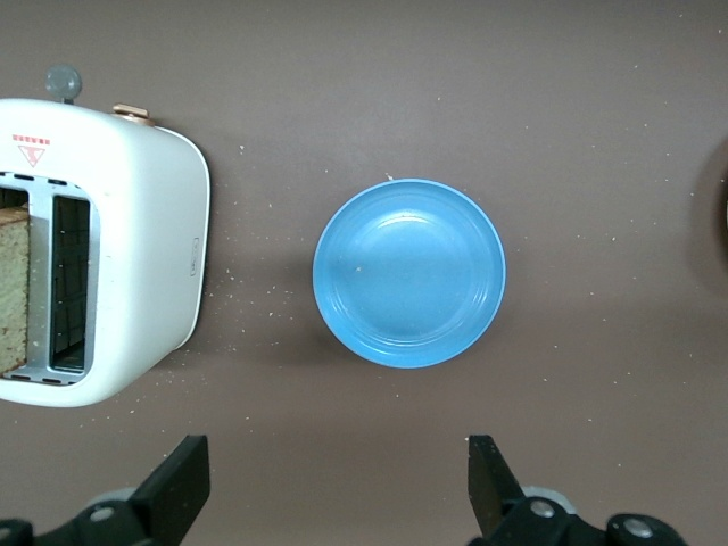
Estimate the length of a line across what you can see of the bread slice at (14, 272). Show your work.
True size: about 11.3 cm
Edge pixels: (14, 207), (14, 367)
Size in pixels = 367 - 207 = 160 px
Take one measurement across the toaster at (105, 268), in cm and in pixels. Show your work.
True size: about 20.7 cm
Edge pixels: (105, 113), (105, 397)
Size in pixels = 397 - 113 = 284 px
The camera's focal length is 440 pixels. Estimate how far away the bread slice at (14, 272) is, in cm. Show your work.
Depth = focal length * true size / size in pixels = 440 * 11.3 / 160 = 31.1 cm
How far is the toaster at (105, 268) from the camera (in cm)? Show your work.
Depth = focal length * true size / size in pixels = 440 * 20.7 / 284 = 32.1 cm
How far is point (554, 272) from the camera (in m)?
0.484
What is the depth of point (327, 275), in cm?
46.3
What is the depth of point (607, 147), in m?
0.460
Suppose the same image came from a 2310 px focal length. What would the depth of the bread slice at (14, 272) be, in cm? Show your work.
Depth = focal length * true size / size in pixels = 2310 * 11.3 / 160 = 163.1 cm
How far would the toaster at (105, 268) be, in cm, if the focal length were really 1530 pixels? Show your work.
Depth = focal length * true size / size in pixels = 1530 * 20.7 / 284 = 111.5 cm
